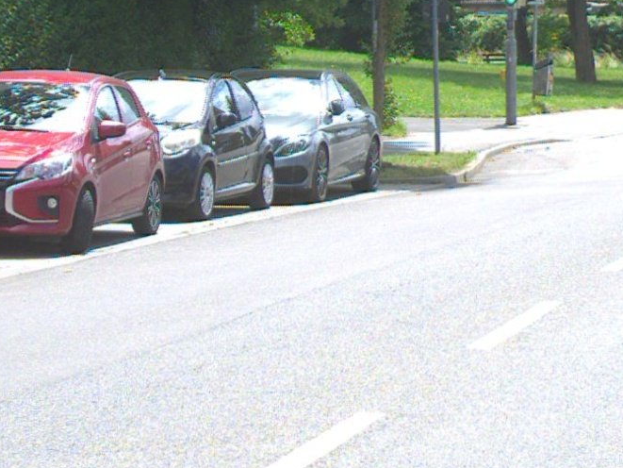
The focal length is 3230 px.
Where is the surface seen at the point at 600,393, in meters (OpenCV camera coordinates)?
(1.32, 0.72, 14.78)

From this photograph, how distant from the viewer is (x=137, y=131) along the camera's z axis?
27567 mm

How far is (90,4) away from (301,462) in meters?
28.5

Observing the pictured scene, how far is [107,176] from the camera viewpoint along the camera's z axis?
26955mm

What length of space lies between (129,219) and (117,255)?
3.28ft

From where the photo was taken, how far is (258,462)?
12230 mm

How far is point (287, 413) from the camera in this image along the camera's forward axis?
13.7 metres

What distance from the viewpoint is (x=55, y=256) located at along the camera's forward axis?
26.6m

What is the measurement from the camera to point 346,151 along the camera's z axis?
35.5 meters

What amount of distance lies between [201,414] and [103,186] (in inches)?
512

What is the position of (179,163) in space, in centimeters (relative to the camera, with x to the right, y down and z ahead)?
(-119, -63, 2914)

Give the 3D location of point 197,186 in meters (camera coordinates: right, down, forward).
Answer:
(-1.11, -0.46, 31.35)

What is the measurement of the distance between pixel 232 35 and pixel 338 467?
112 ft

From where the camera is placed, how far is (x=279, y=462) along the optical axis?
1216 cm

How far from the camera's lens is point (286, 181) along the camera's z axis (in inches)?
1333

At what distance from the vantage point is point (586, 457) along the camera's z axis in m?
12.6
